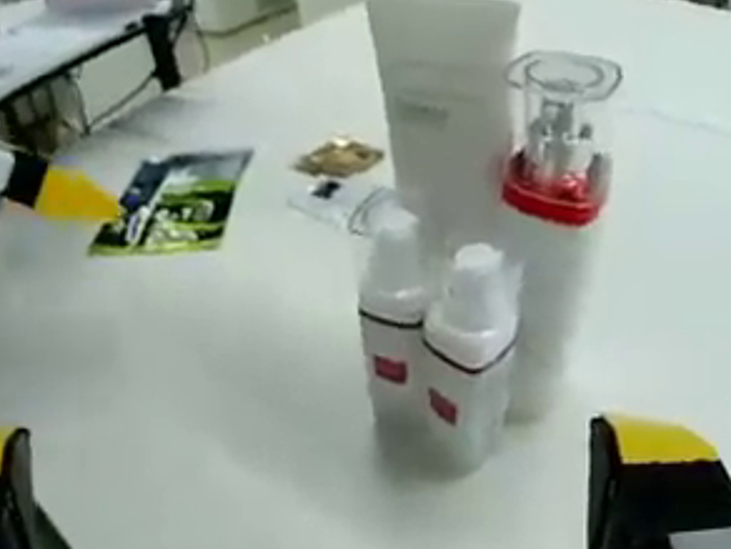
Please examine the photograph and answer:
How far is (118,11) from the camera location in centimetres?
53.3

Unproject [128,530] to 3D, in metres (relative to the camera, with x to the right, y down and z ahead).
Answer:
(-0.110, 0.129, 0.220)

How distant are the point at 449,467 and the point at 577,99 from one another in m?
0.171

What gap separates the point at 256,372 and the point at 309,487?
0.266 ft

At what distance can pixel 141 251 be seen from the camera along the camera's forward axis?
391 millimetres

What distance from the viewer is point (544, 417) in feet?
0.832

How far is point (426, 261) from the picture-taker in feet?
0.765

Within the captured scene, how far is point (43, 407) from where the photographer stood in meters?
0.277

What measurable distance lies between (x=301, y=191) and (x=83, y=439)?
0.858 feet

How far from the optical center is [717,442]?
220mm

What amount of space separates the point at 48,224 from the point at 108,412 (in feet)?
0.841

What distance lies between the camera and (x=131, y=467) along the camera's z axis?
0.811 ft

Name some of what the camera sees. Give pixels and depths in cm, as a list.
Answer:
- skincare products (481,256): 16.9 cm

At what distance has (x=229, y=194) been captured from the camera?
1.446 ft

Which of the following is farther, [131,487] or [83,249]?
[83,249]

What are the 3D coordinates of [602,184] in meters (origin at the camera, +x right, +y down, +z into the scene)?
(0.085, -0.030, 0.175)

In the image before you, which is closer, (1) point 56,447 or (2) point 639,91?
(1) point 56,447

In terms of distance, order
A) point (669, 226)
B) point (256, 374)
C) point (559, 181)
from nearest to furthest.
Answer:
point (559, 181) < point (256, 374) < point (669, 226)
